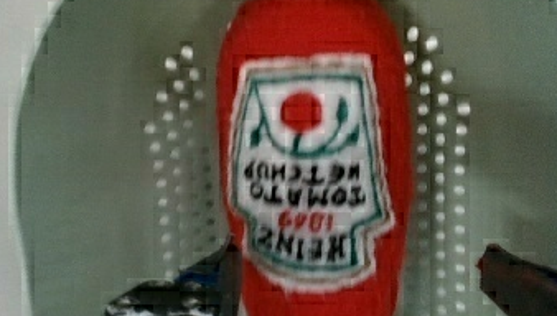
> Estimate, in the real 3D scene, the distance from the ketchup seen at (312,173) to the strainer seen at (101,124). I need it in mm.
84 mm.
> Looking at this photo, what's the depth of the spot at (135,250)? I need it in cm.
19.9 cm.
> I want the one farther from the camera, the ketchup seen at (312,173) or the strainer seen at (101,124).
The strainer.
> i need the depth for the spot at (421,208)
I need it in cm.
19.7 cm.
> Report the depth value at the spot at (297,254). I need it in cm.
16.7 cm.
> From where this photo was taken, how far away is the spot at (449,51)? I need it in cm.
18.5 cm.
